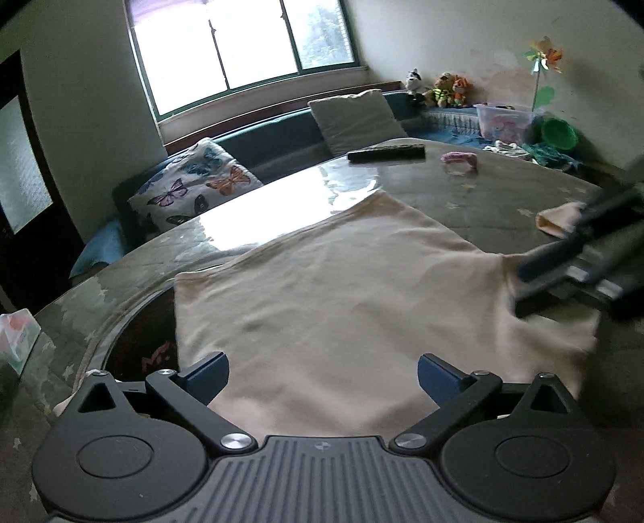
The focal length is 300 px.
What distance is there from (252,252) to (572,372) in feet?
1.084

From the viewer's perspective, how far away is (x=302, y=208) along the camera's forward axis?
425mm

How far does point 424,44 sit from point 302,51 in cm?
115.2

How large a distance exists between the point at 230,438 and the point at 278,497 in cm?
2.3

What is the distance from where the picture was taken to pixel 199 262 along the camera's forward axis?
0.368 metres

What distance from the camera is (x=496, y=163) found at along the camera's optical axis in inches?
17.24

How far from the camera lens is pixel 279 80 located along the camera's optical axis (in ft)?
7.339

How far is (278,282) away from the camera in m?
0.286

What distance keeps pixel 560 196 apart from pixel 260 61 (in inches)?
107.34

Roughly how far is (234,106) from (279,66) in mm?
628

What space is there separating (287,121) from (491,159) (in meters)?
1.566

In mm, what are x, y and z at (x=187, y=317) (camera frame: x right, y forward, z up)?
(-134, 271, -34)

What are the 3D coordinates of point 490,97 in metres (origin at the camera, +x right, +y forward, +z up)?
(1.151, 1.547, 1.289)

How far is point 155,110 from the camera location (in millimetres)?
1881

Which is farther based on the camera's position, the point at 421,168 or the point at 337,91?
the point at 337,91

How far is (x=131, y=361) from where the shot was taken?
9.68 inches

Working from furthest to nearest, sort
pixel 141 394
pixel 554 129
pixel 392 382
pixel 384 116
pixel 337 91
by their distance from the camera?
pixel 337 91
pixel 384 116
pixel 554 129
pixel 392 382
pixel 141 394

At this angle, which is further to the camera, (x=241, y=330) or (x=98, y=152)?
(x=98, y=152)

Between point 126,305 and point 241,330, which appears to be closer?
point 241,330

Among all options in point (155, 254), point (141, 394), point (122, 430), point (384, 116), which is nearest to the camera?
point (122, 430)

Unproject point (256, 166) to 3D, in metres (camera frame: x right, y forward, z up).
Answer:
(-0.420, 1.705, 0.713)

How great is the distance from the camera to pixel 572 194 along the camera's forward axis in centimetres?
30.4

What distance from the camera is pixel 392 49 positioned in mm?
1997
